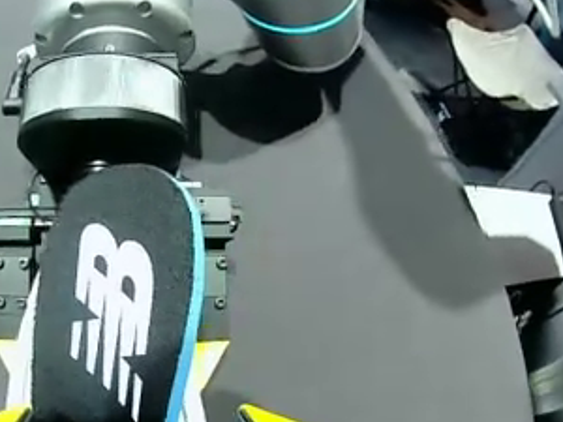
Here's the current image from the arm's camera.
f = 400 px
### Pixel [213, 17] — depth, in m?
0.462

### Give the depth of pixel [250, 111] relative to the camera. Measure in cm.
36.8

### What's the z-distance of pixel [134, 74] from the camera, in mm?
127

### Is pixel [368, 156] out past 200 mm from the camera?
Yes

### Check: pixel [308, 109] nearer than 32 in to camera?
Yes

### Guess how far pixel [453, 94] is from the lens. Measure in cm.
201.7

